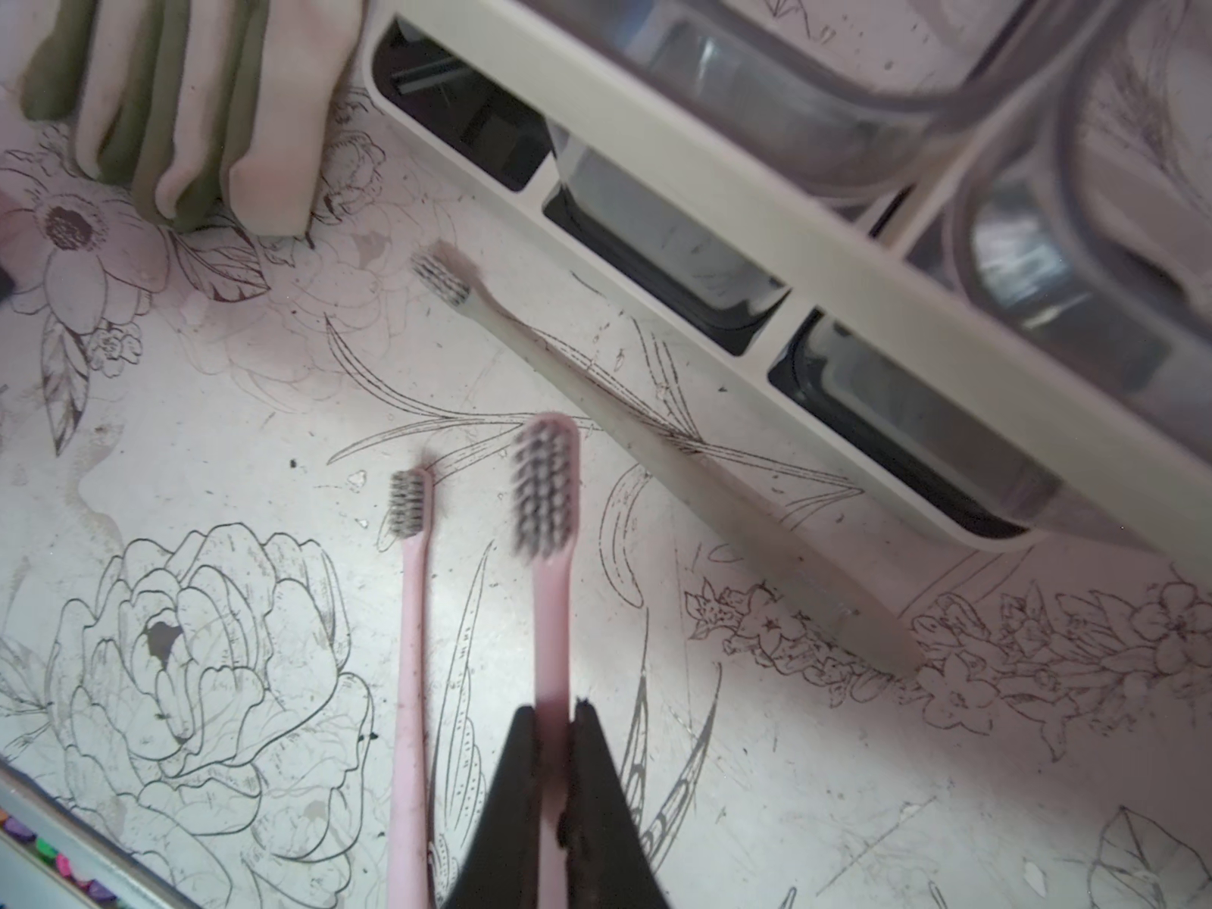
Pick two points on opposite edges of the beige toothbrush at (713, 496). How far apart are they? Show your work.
Actual size ≈ 16.6 cm
Opposite edges: (475, 286), (914, 673)
Size in pixels = sqrt((914 - 475)^2 + (673 - 286)^2) = 585 px
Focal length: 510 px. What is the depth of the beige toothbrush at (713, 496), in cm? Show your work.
Depth = focal length * actual size / size in pixels = 510 * 16.6 / 585 = 14.5 cm
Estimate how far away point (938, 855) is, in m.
0.14
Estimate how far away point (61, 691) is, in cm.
19.4
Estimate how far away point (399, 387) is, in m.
0.17
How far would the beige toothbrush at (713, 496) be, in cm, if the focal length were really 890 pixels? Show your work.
Depth = focal length * actual size / size in pixels = 890 * 16.6 / 585 = 25.3 cm
